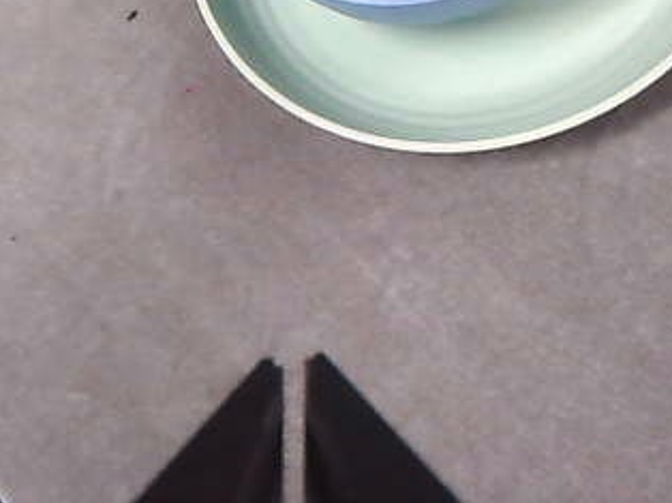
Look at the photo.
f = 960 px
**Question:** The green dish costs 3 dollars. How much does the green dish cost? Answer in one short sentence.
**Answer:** The green dish costs 3 dollars.

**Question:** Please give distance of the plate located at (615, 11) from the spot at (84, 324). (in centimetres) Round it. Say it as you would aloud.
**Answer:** Twenty-two centimetres

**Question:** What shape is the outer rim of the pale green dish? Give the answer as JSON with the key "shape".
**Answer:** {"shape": "curved, like part of a circle or oval"}

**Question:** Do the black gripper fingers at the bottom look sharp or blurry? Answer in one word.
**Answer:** Blurry

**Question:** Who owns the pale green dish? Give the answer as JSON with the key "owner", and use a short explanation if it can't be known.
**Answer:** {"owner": "can't tell from the photo"}

